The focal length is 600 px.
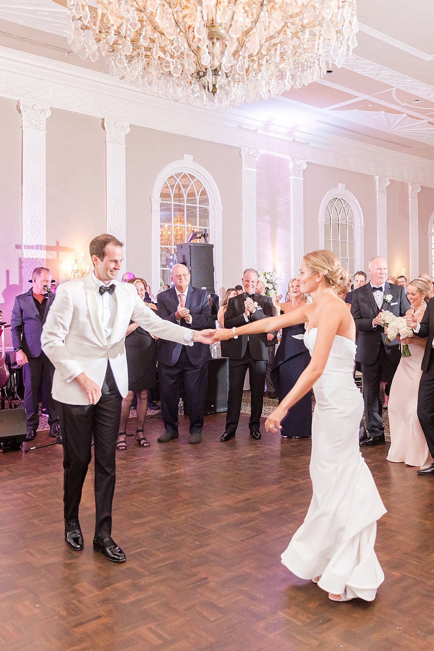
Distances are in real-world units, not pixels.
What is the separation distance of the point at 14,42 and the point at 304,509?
22.8 ft

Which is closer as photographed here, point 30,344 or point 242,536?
point 242,536

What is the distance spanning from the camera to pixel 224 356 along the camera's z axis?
7695mm

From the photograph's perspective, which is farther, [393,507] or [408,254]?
[408,254]

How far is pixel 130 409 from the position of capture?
22.2ft

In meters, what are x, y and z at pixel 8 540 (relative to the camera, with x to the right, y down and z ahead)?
(-1.33, 1.37, 3.98)

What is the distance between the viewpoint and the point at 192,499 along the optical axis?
4638mm

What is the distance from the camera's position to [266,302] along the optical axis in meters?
6.62

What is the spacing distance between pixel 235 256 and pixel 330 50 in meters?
6.27

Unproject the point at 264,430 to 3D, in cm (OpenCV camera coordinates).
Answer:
(55, 120, 693)

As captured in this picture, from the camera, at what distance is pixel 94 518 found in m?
4.36

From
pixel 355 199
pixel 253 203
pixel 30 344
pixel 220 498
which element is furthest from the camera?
pixel 355 199

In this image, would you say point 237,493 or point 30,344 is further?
point 30,344

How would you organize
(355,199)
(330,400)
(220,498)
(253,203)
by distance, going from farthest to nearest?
(355,199), (253,203), (220,498), (330,400)

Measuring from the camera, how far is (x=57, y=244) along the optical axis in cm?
858

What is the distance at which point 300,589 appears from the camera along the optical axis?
10.8ft

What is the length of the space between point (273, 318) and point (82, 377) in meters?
1.14

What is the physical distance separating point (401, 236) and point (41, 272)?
1006 cm

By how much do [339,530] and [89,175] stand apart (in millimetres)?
7110

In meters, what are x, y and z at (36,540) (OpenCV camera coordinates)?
(-1.15, 1.37, 3.98)

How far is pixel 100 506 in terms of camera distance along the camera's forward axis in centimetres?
375

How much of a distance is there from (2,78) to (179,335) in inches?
237

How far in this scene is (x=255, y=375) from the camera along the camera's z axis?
6681 millimetres
